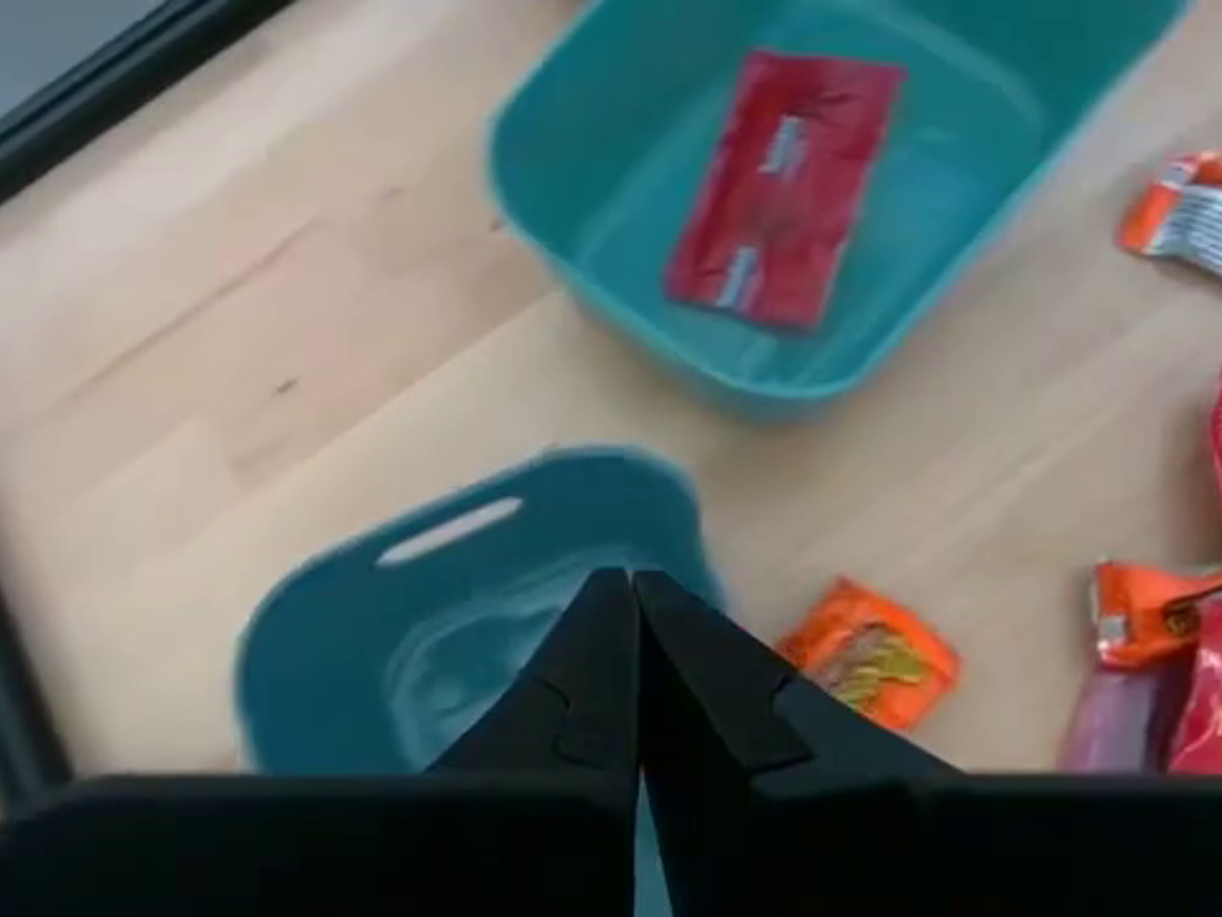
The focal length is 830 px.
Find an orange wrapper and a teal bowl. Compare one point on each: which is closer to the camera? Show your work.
Orange wrapper: at (861, 648), depth ≈ 26.9 cm
Teal bowl: at (393, 638), depth ≈ 29.8 cm
Comparison: 26.9 < 29.8
Closer: orange wrapper
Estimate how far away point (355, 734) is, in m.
0.28
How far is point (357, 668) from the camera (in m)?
0.29
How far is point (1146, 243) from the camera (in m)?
0.29
